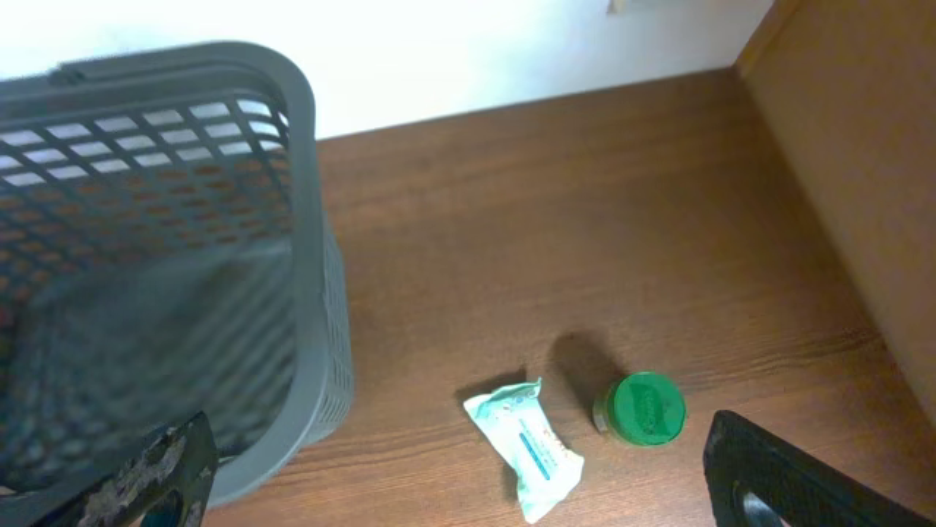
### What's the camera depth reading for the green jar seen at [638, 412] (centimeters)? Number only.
43

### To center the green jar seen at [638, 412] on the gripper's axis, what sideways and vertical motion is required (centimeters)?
right 16 and down 23

